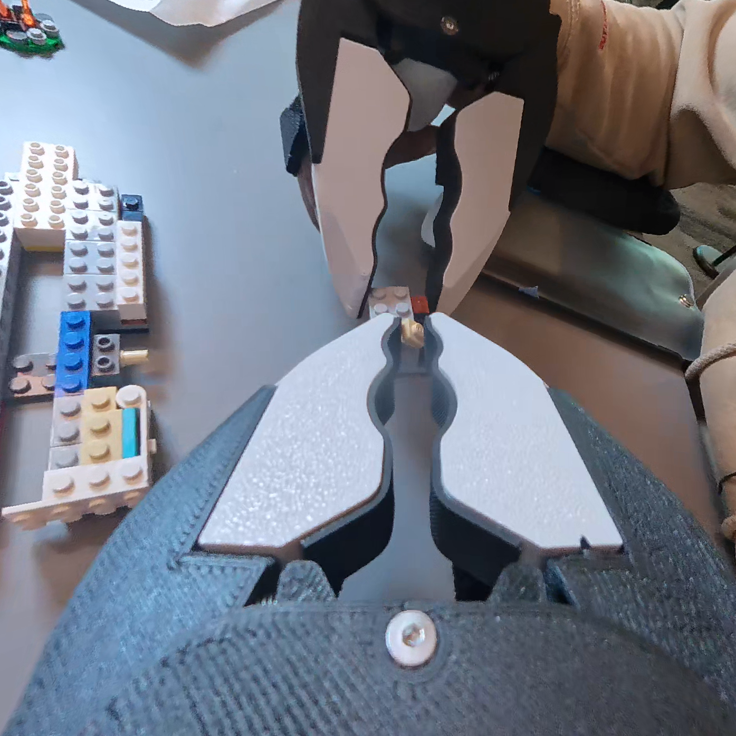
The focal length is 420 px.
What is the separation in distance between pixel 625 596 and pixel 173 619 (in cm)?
6.0

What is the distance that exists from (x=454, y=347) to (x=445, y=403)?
1.8 cm

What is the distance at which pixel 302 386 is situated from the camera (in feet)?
0.322

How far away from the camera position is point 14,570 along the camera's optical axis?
0.441 ft

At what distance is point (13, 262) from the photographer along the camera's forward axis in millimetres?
169

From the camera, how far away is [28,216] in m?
0.171

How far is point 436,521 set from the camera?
74mm

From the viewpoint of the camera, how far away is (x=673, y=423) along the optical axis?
239 millimetres

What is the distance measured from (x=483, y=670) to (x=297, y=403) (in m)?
0.059

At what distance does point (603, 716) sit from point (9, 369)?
184 mm

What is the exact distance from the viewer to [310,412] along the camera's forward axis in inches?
3.56

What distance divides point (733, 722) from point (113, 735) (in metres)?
0.063

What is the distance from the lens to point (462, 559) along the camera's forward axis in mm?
74

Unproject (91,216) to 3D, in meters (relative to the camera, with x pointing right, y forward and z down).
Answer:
(-0.106, 0.178, -0.060)

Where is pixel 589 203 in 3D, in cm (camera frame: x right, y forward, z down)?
(17.8, 31.2, -13.1)

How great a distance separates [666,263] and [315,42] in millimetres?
300

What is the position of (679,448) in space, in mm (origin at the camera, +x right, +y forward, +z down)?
(184, 231, 47)

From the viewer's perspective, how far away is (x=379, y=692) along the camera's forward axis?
0.047 metres
